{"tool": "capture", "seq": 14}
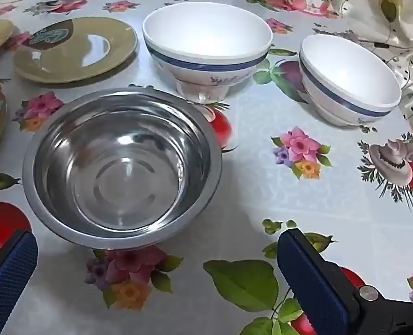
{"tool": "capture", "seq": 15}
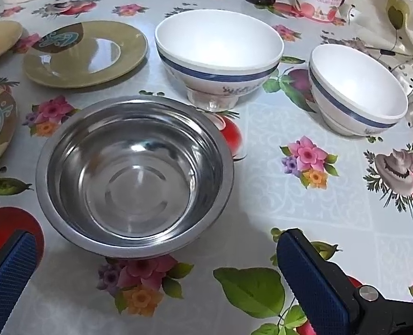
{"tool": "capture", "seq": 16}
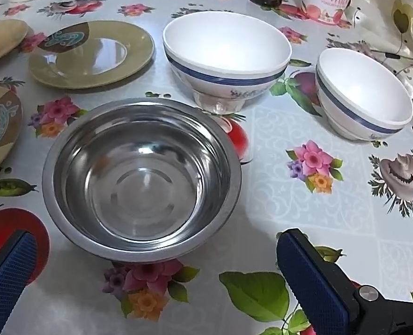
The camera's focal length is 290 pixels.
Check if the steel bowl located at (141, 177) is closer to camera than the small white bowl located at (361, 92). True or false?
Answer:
true
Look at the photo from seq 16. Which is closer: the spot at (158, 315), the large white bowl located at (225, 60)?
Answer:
spot at (158, 315)
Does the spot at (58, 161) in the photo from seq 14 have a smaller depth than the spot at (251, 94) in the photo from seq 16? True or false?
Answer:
true
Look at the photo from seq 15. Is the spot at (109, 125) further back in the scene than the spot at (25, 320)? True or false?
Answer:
true
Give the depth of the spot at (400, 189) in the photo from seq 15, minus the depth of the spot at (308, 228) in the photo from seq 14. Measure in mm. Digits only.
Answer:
40
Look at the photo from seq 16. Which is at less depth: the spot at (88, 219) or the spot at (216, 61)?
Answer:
spot at (88, 219)
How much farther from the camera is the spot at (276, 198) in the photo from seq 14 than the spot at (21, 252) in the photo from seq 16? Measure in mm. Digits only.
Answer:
134
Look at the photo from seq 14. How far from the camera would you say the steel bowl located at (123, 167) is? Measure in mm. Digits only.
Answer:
213
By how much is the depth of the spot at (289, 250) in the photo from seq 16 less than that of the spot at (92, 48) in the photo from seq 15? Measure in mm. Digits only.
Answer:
209
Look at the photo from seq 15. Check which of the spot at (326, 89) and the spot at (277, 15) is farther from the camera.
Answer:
spot at (277, 15)
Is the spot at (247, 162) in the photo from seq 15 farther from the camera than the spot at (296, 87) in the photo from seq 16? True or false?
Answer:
false
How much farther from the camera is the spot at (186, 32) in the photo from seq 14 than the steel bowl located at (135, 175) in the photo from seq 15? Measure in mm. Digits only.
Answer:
39
